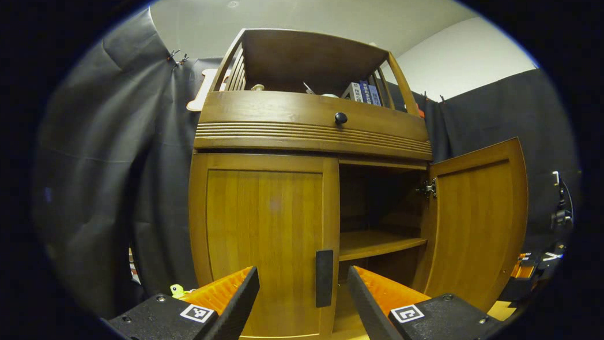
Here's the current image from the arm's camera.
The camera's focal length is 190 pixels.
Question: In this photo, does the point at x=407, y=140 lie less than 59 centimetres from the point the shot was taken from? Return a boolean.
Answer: true

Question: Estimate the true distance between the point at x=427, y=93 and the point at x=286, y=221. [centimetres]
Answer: I'd say 152.9 centimetres.

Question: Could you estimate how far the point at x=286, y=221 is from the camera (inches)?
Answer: About 11.4 inches from the camera.

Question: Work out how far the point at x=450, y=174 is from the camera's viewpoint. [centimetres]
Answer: The depth is 33.2 centimetres.

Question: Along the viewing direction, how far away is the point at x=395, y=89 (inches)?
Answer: The depth is 36.9 inches.

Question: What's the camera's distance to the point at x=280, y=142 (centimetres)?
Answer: The camera is 31.5 centimetres from the point at x=280, y=142.

